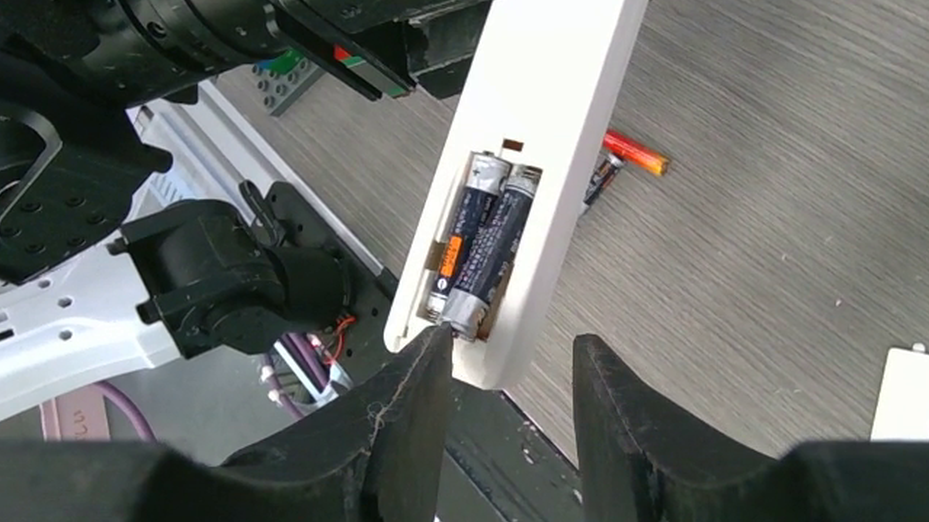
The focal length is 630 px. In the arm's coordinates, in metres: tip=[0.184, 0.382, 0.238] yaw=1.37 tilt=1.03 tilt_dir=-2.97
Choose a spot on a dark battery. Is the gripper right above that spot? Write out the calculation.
Dark battery: pixel (495, 246)
Going straight down, the gripper lands at: (516, 344)
Gap right in the image ≈ -0.007 m
Gap up in the image ≈ 0.023 m
Image right, in the arm's axes = (cos(yaw), sin(yaw)) = (cos(1.37), sin(1.37)) = (0.199, 0.980)
Image up, in the arm's axes = (-sin(yaw), cos(yaw)) = (-0.980, 0.199)
Move = gap right × image right + gap up × image up = -0.007 × (0.199, 0.980) + 0.023 × (-0.980, 0.199) = (-0.024, -0.002) m
Goal = tip + move = (0.184, 0.382) + (-0.024, -0.002) = (0.160, 0.380) m
Distance to move = √((-0.024)² + (-0.002)²) = 0.024 m
Lined up (within 0.02 m)? 0.024 ≥ 0.02, so no
